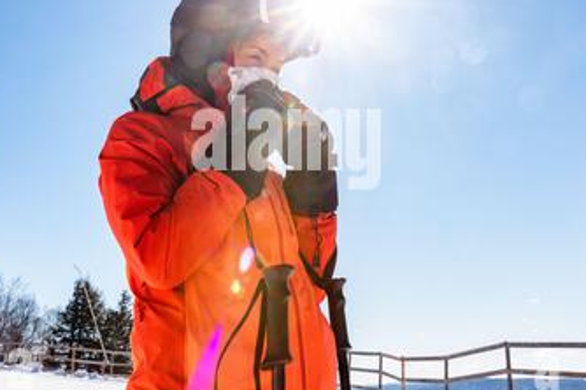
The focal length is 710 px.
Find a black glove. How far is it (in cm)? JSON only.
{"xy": [309, 164], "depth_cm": 150.5}
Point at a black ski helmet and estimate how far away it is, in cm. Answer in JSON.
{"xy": [227, 25], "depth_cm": 155.5}
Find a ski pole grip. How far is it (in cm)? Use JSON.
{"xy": [278, 315], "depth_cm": 112.3}
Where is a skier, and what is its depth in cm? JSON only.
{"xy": [216, 215], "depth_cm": 123.6}
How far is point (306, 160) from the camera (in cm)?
149.1
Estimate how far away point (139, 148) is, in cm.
132.3
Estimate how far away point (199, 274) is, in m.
1.27
